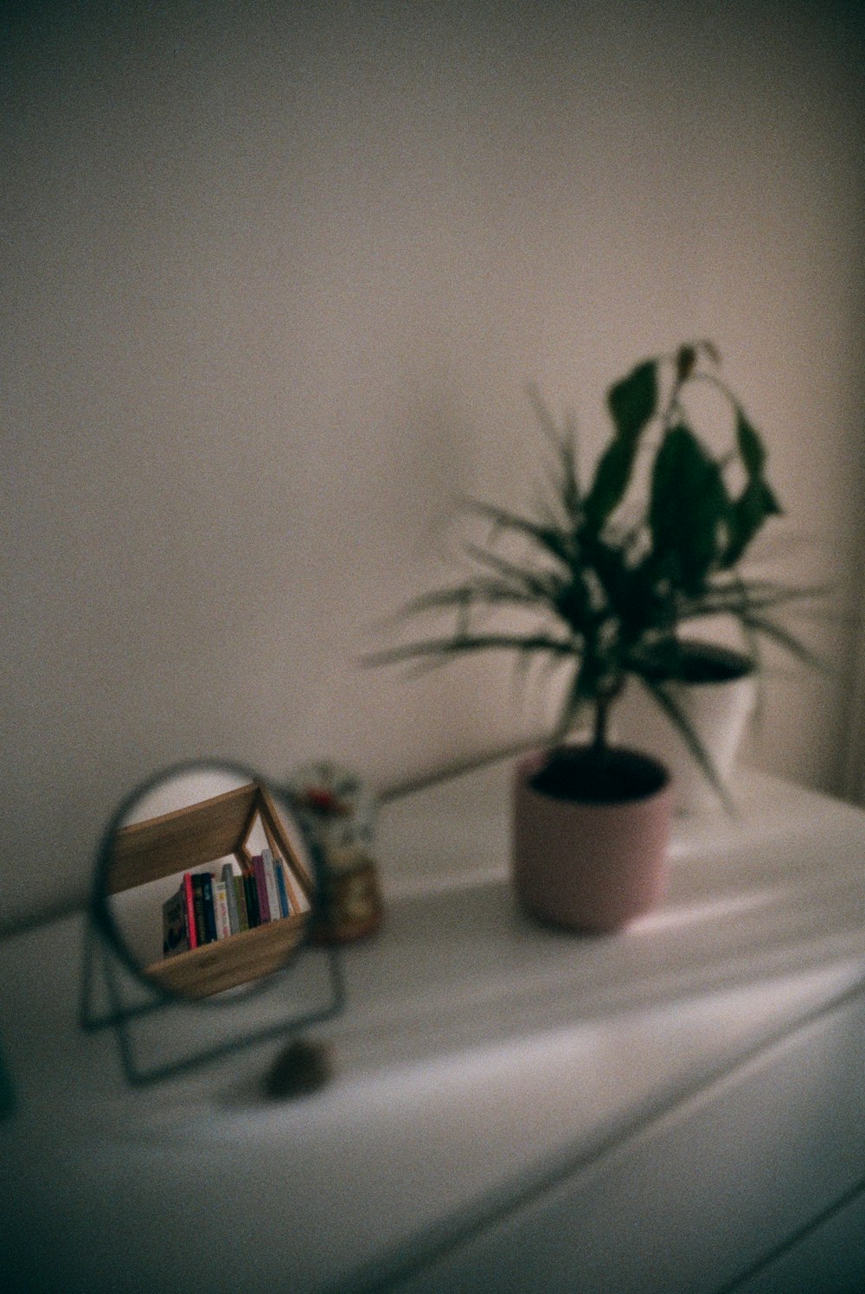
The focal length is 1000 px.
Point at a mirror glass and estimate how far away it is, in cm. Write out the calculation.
Location: (206, 881)
Endpoints: (201, 998), (208, 762)
Apparent size = sqrt((208 - 201)^2 + (998 - 762)^2) = 236 px
True size: about 16.5 cm
Depth = focal length * true size / apparent size = 1000 * 16.5 / 236 = 69.9 cm
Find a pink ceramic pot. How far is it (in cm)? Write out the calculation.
Location: (589, 852)
Endpoints: (513, 837), (666, 868)
Apparent size = sqrt((666 - 513)^2 + (868 - 837)^2) = 156 px
True size: about 12.1 cm
Depth = focal length * true size / apparent size = 1000 * 12.1 / 156 = 77.6 cm
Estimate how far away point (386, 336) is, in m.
0.889
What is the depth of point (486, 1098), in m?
0.662
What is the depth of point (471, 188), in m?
0.898
